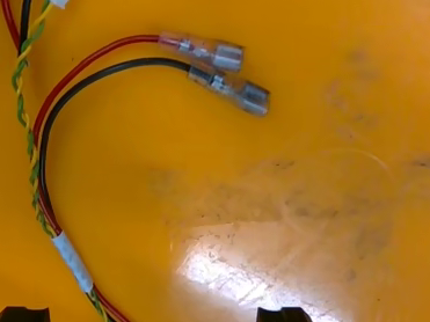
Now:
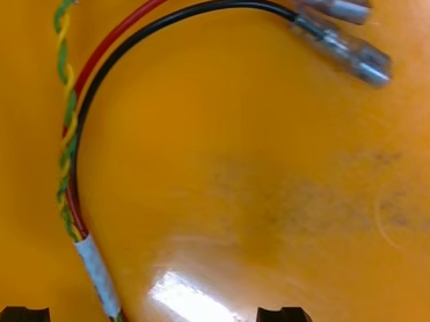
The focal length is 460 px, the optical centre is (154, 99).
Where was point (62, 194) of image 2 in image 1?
[35, 203]
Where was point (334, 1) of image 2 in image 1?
[215, 56]
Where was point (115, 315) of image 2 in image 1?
[89, 291]
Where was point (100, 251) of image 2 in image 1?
[72, 243]
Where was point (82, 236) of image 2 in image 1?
[57, 233]
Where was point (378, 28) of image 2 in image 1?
[257, 70]
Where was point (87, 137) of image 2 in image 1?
[51, 160]
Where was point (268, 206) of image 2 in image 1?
[195, 205]
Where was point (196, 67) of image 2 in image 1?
[124, 106]
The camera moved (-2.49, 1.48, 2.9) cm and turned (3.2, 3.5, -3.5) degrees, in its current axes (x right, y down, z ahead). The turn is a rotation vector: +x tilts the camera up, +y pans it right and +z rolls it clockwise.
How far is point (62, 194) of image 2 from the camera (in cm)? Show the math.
Same point in image 1: (35, 203)
Lens distortion: small
Without the rotation = (35, 203) rotated by (-3.2, -3.5, 3.5) degrees = (-5, 224)
Shift in x = -5 - 62 = -67 px
Pixels from centre = -5 - 154 = -159 px
Depth = (focal length × move right - pixels from centre × move ahead) / shift = (460 × (-2.49) - (-159) × 2.9) / (-67) = (-1145.4 - (-461.1)) / (-67) = -684.3 / (-67) = 10.2 cm
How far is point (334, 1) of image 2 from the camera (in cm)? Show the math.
Same point in image 1: (215, 56)
Lens distortion: small
Without the rotation = (215, 56) rotated by (-3.2, -3.5, 3.5) degrees = (188, 85)
Shift in x = 188 - 334 = -146 px
Pixels from centre = 188 - 154 = 34 px
Depth = (focal length × move right - pixels from centre × move ahead) / shift = (460 × (-2.49) - 34 × 2.9) / (-146) = (-1145.4 - 98.6) / (-146) = -1244 / (-146) = 8.5 cm
